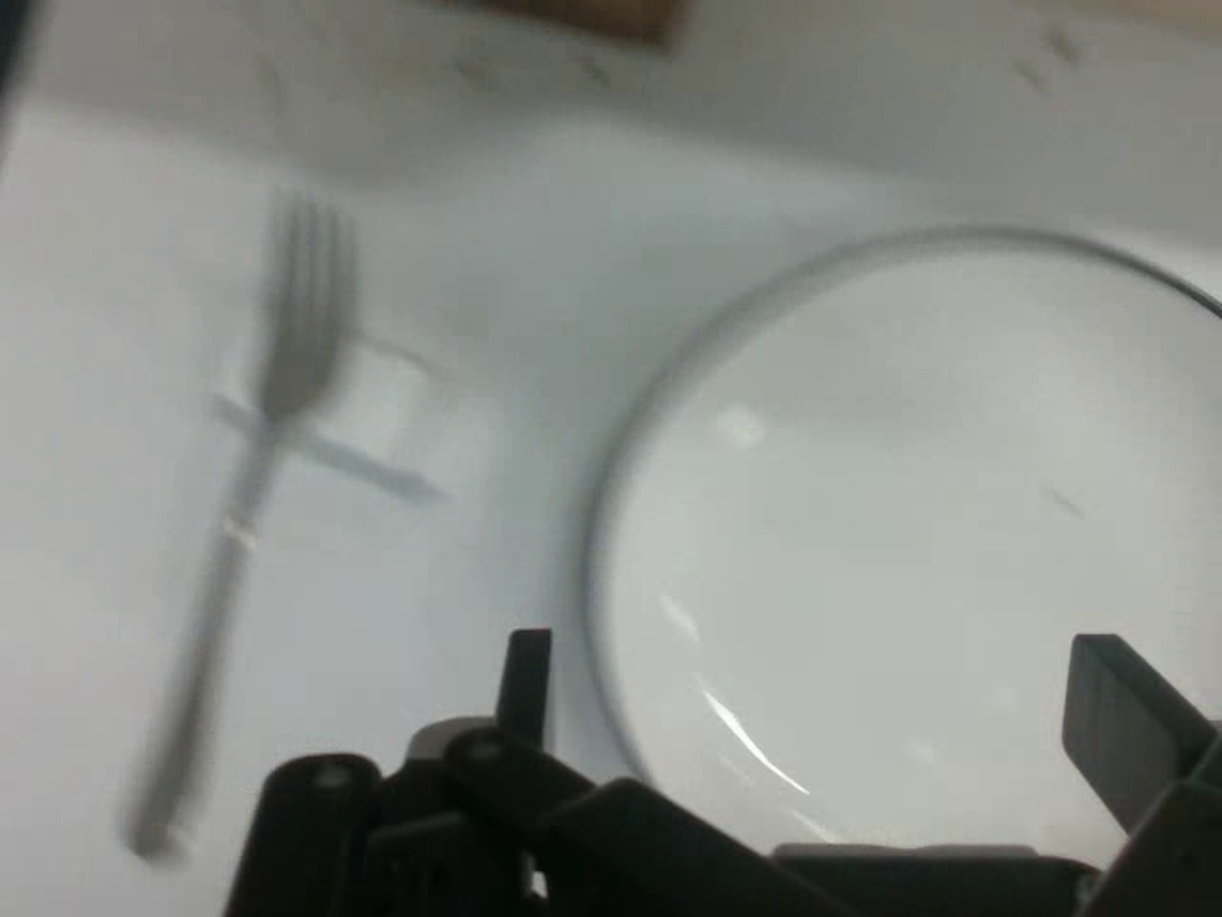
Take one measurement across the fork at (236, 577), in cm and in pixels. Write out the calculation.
Physical size ≈ 19.3 cm
Edges: (171, 848), (326, 210)
Apparent size = √((326 - 171)² + (848 - 210)²) = 657 px
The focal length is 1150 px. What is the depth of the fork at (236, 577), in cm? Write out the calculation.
Distance from the camera = focal length · physical size / apparent size = 1150 · 19.3 / 657 = 33.8 cm
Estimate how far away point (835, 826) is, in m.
0.301
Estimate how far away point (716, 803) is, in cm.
29.9
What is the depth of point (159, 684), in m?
0.342
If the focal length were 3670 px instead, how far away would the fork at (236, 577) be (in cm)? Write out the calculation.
Distance from the camera = focal length · physical size / apparent size = 3670 · 19.3 / 657 = 107.8 cm
